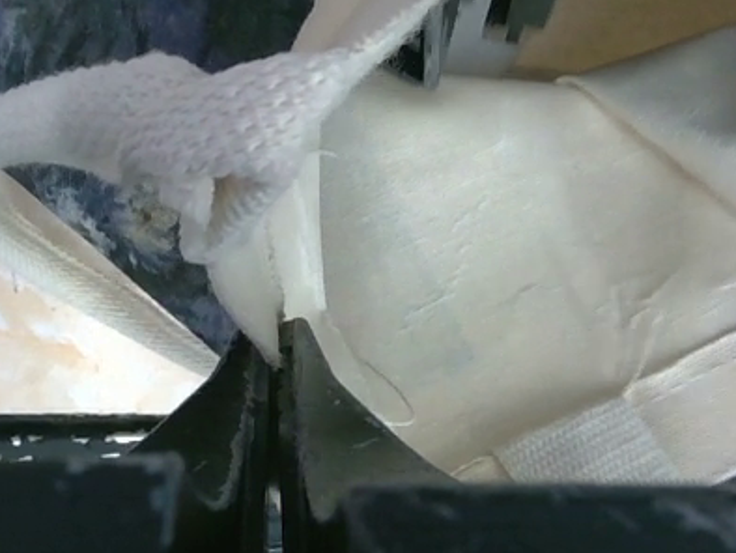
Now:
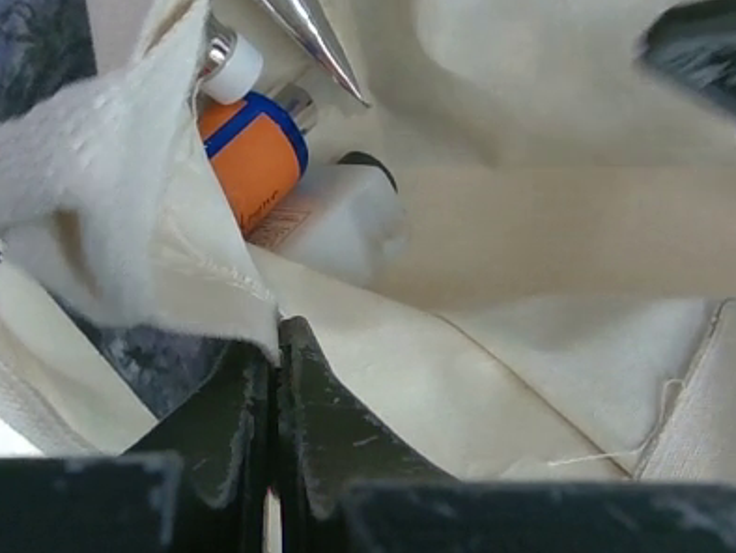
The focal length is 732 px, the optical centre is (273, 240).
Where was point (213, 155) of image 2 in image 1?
hidden
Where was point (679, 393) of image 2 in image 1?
out of view
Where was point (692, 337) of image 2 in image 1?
out of view
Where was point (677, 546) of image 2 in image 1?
on the gripper
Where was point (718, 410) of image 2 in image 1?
out of view
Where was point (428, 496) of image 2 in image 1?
on the gripper
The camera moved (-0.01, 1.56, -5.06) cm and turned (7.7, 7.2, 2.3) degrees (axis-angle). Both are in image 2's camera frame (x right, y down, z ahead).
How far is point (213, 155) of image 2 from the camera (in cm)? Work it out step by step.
In image 1: hidden, so can't triangulate
Estimated depth ≈ 32.0 cm
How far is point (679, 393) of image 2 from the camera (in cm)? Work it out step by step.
In image 1: out of view, so can't triangulate
Estimated depth ≈ 21.8 cm
